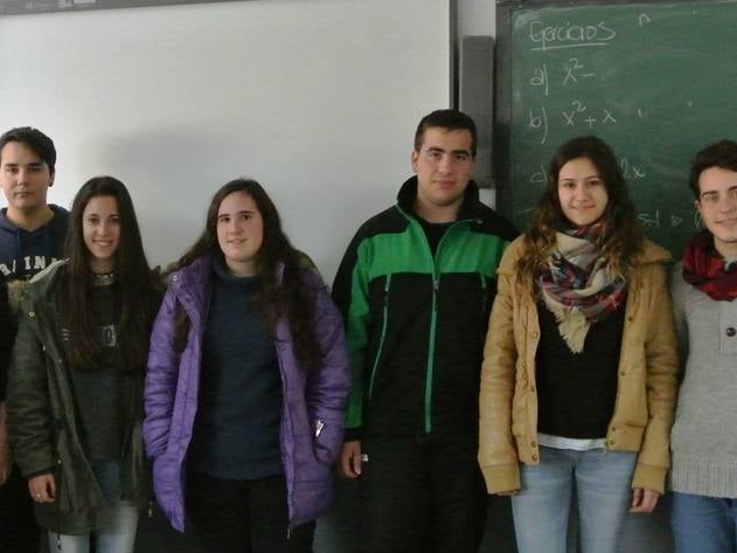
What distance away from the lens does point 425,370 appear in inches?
137

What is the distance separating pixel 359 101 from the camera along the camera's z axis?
4.00 m

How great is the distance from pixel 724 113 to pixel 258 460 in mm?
1665

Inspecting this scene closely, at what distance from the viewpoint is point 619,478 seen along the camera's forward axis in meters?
3.40

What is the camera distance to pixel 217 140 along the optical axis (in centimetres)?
413

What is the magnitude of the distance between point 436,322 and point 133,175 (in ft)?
4.24

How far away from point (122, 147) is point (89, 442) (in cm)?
118

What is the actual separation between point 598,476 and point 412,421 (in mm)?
502

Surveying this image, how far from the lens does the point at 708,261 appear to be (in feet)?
11.2

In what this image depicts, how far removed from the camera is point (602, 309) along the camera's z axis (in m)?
3.34

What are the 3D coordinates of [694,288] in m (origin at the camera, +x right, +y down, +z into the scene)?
(0.84, 0.03, 3.43)

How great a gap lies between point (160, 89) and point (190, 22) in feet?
0.78

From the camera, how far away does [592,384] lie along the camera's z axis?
3.38m

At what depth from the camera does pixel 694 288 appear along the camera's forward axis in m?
3.43

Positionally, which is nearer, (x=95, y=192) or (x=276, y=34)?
(x=95, y=192)

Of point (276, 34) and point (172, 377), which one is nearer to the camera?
point (172, 377)

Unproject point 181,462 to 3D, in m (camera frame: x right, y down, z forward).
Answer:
(-0.49, 0.49, 3.32)

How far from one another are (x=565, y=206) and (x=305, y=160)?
98 centimetres

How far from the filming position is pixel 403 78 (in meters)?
3.97

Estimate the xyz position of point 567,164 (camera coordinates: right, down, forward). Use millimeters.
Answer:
(514, -292, 3421)

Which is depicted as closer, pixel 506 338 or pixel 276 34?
pixel 506 338
